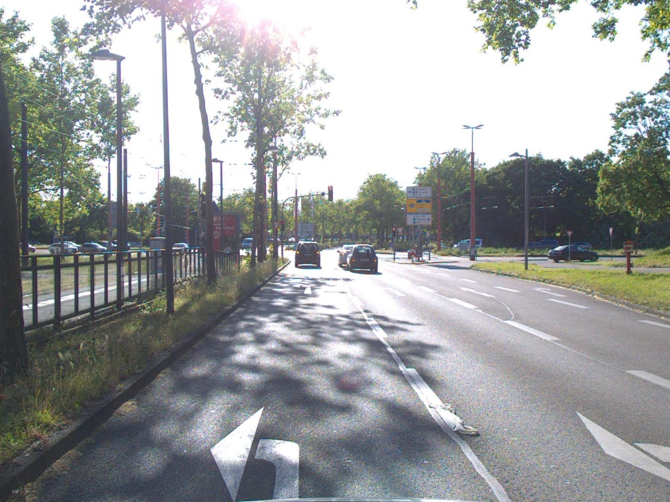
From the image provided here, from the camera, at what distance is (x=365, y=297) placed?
792 inches

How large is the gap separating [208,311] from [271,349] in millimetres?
3553

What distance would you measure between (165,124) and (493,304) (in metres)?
10.2

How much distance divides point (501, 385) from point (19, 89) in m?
38.2

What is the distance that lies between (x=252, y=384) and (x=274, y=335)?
4061 mm

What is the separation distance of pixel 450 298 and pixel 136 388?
1448 cm

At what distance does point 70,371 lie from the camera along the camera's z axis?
6.68 m

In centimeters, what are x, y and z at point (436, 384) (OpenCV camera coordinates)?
(115, 144, 766)

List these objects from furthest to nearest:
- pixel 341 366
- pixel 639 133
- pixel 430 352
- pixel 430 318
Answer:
pixel 639 133 > pixel 430 318 > pixel 430 352 > pixel 341 366

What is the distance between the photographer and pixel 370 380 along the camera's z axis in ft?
25.8

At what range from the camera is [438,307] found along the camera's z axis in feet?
56.8

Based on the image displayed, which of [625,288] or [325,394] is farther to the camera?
[625,288]

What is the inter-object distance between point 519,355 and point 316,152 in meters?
39.8

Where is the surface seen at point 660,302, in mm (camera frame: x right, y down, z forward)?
(7982, 1202, 16580)

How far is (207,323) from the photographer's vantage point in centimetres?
1172

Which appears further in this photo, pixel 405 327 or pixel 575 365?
pixel 405 327

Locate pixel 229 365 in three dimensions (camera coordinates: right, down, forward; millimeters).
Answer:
(-1343, 1392, 8631)

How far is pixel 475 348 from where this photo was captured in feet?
34.3

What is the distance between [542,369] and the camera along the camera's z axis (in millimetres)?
8737

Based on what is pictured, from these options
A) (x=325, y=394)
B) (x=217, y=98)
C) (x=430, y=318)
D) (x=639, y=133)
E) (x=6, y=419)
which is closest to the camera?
(x=6, y=419)

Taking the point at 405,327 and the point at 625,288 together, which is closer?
the point at 405,327

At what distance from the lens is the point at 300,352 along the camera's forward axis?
32.2ft

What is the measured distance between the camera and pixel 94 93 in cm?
4113
